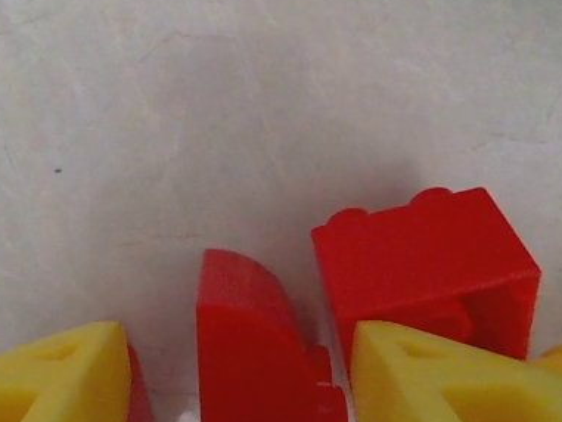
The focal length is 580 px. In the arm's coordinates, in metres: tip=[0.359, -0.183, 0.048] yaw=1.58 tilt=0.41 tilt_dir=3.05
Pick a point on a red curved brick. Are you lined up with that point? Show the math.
Red curved brick: pixel (263, 360)
Where the gripper would land: (236, 352)
Error right in the picture: about 0.005 m
Error up in the picture: about -0.001 m
Picture right, in the arm's axes = (cos(yaw), sin(yaw)) = (cos(1.58), sin(1.58)) = (-0.009, 1.000)
Picture up, in the arm's axes = (-sin(yaw), cos(yaw)) = (-1.000, -0.009)
Move = error right * picture right + error up * picture up = 0.005 * (-0.009, 1.000) + (-0.001) * (-1.000, -0.009) = (0.001, 0.005) m
New position = tip + move = (0.359, -0.183) + (0.001, 0.005) = (0.360, -0.178) m
Distance to move = sqrt(0.001^2 + 0.005^2) = 0.005 m
Lined up (within 0.02 m)? 0.005 < 0.02, so yes
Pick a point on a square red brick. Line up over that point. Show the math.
Square red brick: pixel (425, 264)
Where the gripper would land: (236, 352)
Error right in the picture: about 0.031 m
Error up in the picture: about 0.014 m
Picture right, in the arm's axes = (cos(yaw), sin(yaw)) = (cos(1.58), sin(1.58)) = (-0.009, 1.000)
Picture up, in the arm's axes = (-sin(yaw), cos(yaw)) = (-1.000, -0.009)
Move = error right * picture right + error up * picture up = 0.031 * (-0.009, 1.000) + 0.014 * (-1.000, -0.009) = (-0.014, 0.031) m
New position = tip + move = (0.359, -0.183) + (-0.014, 0.031) = (0.345, -0.152) m
Distance to move = sqrt((-0.014)^2 + 0.031^2) = 0.034 m
Lined up to begin with (within 0.02 m)? 0.034 >= 0.02, so no
